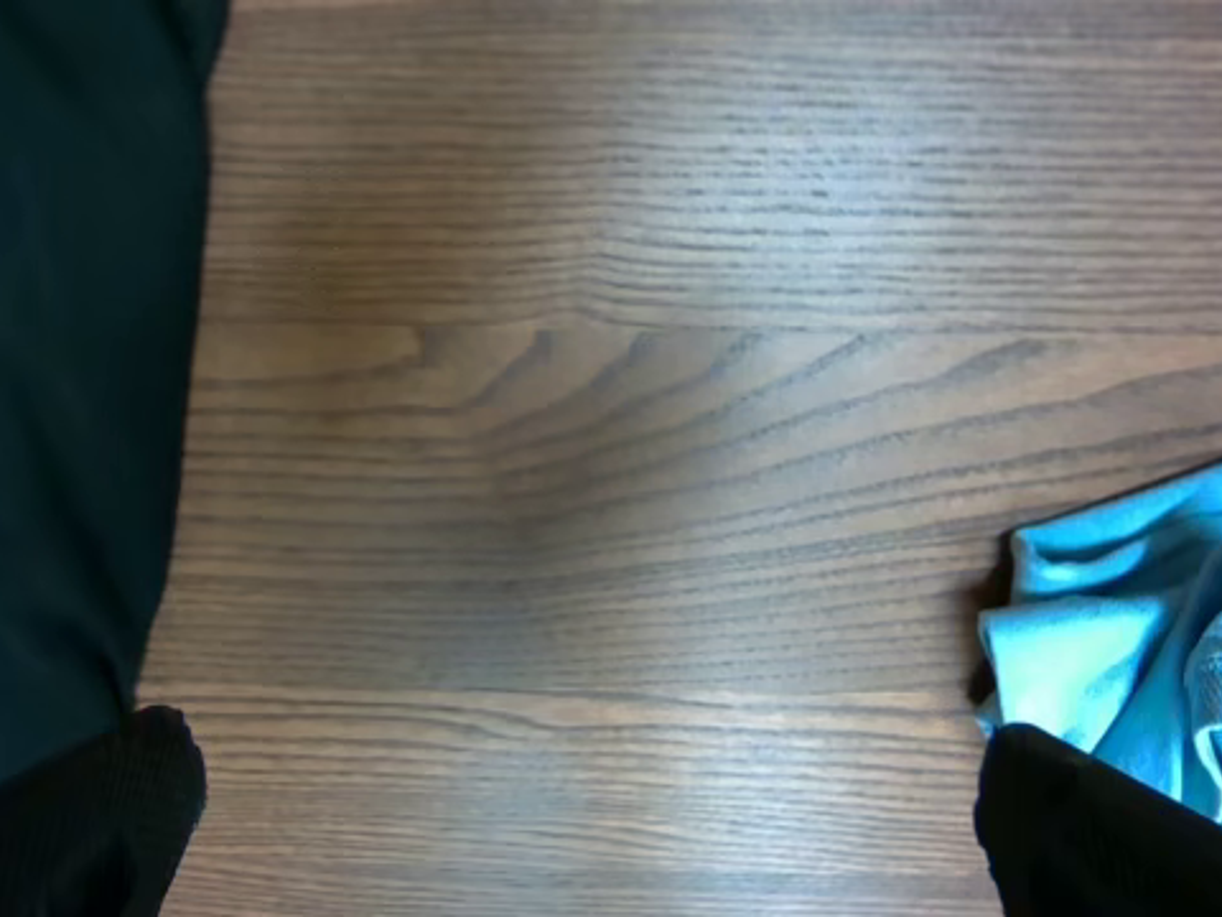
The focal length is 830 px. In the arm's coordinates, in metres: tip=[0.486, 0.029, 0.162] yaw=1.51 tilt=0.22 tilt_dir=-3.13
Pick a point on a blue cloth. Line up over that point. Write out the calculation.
Blue cloth: at (1195, 635)
Where the gripper would land: (597, 445)
Gap right in the image ~ 0.181 m
Gap up in the image ~ -0.051 m
Image right, in the arm's axes = (cos(yaw), sin(yaw)) = (cos(1.51), sin(1.51)) = (0.061, 0.998)
Image up, in the arm's axes = (-sin(yaw), cos(yaw)) = (-0.998, 0.061)
Move = gap right * image right + gap up * image up = 0.181 * (0.061, 0.998) + (-0.051) * (-0.998, 0.061) = (0.062, 0.178) m
New position = tip + move = (0.486, 0.029) + (0.062, 0.178) = (0.548, 0.207) m
Length of the move = sqrt(0.062**2 + 0.178**2) = 0.188 m
Lined up before the move (within 0.02 m)? 0.188 >= 0.02, so no
